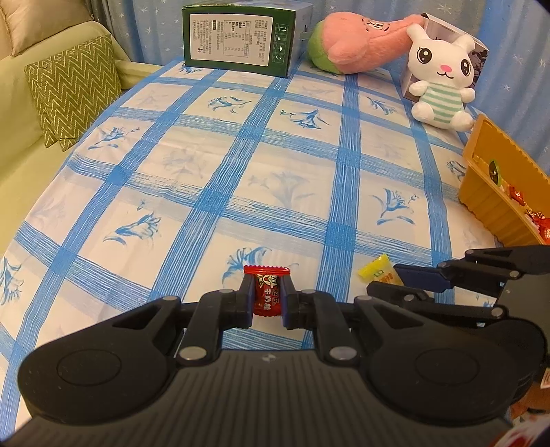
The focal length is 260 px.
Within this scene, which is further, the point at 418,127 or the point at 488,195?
the point at 418,127

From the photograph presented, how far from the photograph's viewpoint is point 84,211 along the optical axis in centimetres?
21.7

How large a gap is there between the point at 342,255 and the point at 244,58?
368mm

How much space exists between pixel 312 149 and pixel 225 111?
0.428 ft

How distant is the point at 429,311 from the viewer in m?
0.12

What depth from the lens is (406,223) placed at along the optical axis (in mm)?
239

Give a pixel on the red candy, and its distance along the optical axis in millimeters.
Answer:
(266, 296), 145 millimeters

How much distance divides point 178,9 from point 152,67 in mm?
268

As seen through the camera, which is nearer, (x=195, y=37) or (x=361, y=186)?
(x=361, y=186)

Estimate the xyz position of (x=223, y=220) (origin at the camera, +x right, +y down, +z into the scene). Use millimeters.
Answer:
(-40, 2, 226)

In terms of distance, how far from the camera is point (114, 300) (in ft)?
0.57

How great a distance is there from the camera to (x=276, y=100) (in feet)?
1.14

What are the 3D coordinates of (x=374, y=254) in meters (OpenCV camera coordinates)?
(0.095, 0.033, 0.217)

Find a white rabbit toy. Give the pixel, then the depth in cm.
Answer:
(442, 83), 30.1 cm

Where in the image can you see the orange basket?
[495,193]

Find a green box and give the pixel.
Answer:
(237, 38)

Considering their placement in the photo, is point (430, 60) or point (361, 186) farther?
point (430, 60)

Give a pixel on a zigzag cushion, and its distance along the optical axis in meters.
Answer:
(72, 100), 0.689 meters

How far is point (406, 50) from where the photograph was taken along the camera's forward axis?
354mm

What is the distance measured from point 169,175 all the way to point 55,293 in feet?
0.55

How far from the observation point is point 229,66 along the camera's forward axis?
401 mm

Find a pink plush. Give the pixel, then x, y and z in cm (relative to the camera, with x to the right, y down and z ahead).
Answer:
(361, 45), at (16.2, -30.1, 35.3)

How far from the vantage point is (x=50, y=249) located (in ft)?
0.61
